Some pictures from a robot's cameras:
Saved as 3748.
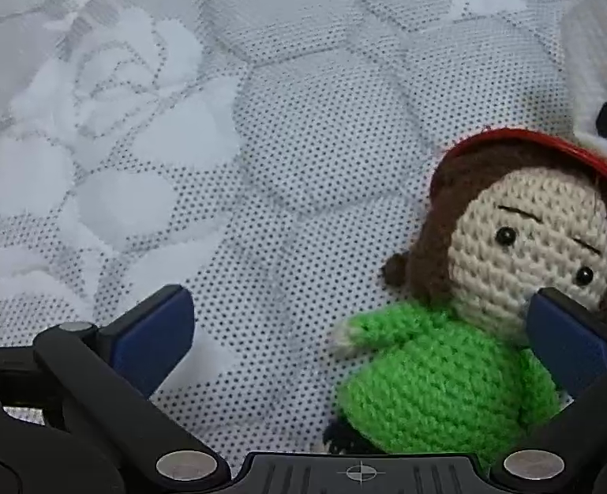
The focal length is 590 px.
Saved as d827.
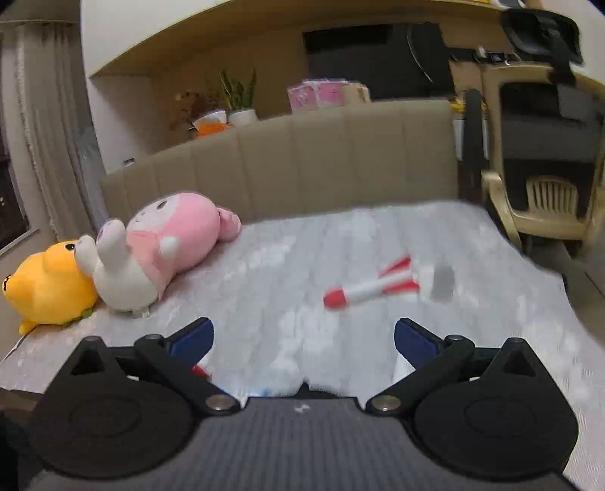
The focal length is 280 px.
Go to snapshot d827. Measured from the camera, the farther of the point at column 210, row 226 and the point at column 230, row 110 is the point at column 230, row 110.
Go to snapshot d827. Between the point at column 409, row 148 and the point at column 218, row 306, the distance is 28 inches.
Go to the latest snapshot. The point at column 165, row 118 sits 51 inches from the camera.
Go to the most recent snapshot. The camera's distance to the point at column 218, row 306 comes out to 22 inches.
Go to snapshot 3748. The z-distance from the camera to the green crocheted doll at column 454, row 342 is 6 inches.
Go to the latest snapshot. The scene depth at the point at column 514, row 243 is 26 inches.
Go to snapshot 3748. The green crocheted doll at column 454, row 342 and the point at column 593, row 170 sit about 3 inches from each other.
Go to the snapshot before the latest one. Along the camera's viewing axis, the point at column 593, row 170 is 6 inches out.
